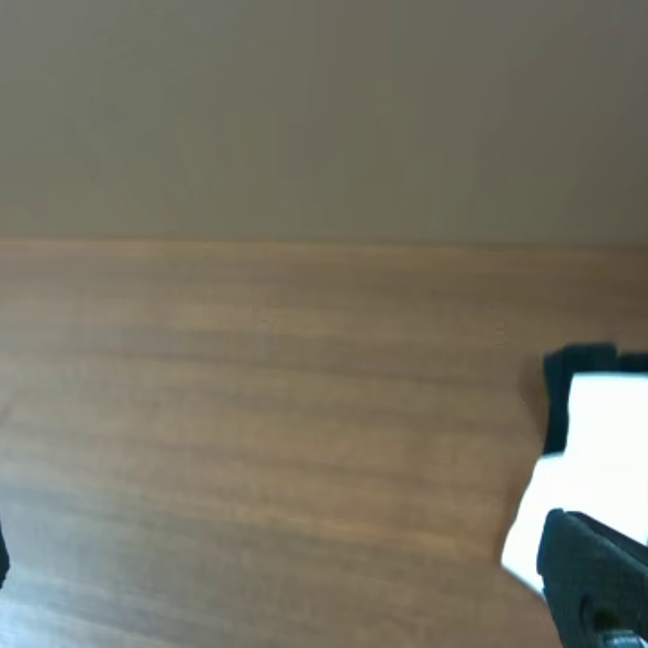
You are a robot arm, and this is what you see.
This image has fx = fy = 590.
* **lateral move to align with the white garment at pixel (591, 479):** right by 18.2 centimetres
* **the white garment at pixel (591, 479) axial distance ahead of gripper:** 19.5 centimetres
